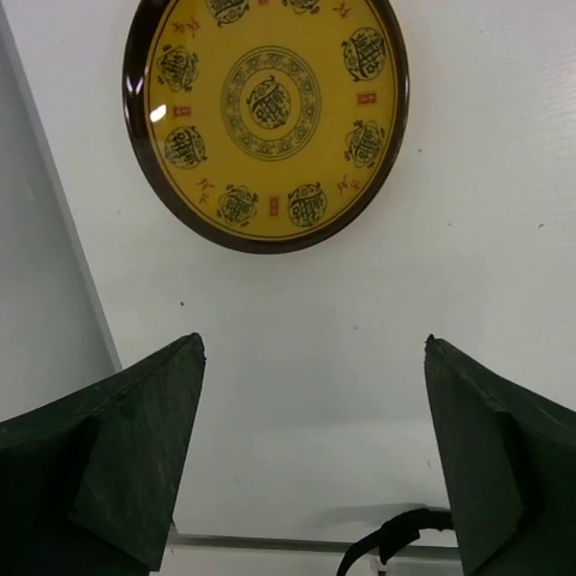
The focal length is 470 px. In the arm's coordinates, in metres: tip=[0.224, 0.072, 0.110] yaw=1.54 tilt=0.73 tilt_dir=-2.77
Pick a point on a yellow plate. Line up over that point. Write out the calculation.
Yellow plate: at (267, 105)
Where the gripper would land: (387, 283)
Gap right in the picture ≈ -0.061 m
Gap up in the picture ≈ 0.091 m
Picture right, in the arm's axes = (cos(yaw), sin(yaw)) = (cos(1.54), sin(1.54)) = (0.031, 1.000)
Picture up, in the arm's axes = (-sin(yaw), cos(yaw)) = (-1.000, 0.031)
Move = gap right × picture right + gap up × picture up = -0.061 × (0.031, 1.000) + 0.091 × (-1.000, 0.031) = (-0.093, -0.058) m
Goal = tip + move = (0.224, 0.072) + (-0.093, -0.058) = (0.131, 0.014) m
Distance to move = √((-0.093)² + (-0.058)²) = 0.110 m
Lined up already (within 0.02 m)? 0.110 ≥ 0.02, so no
